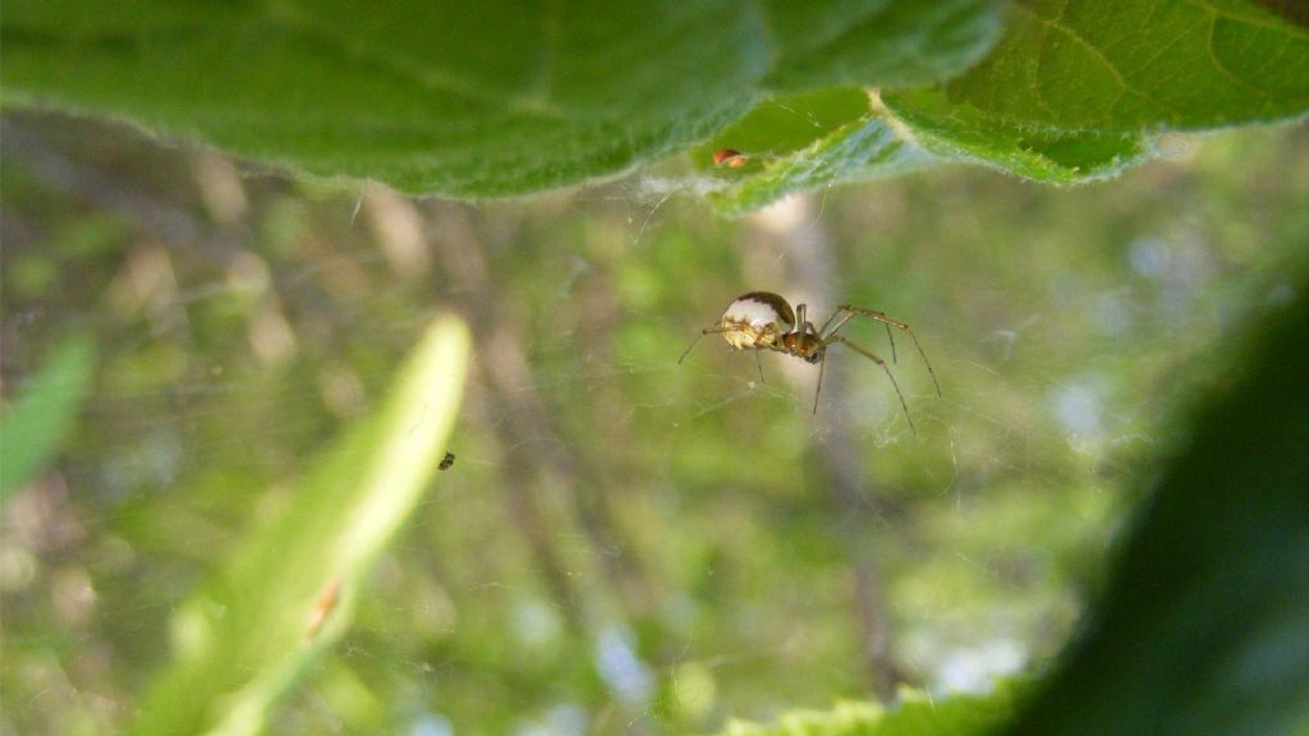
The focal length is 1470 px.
The distance from the camera to the spider near (803,335) is 7.2 centimeters.
The spot at (141,8) and the spot at (271,566) differ in depth, and the closer of them is the spot at (141,8).
The spot at (407,93) is at a depth of 3.3 centimeters.
The spot at (1177,100) is at a depth of 3.9 centimeters.
A string stretched from the spider near (803,335) to the spot at (1177,100) would measure 3.4 centimeters.
